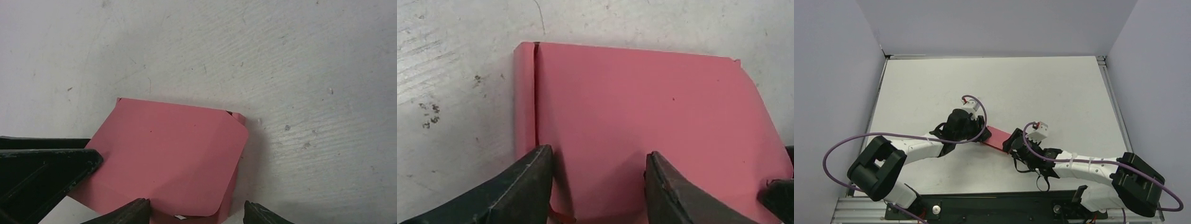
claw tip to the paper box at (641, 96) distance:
4.4 centimeters
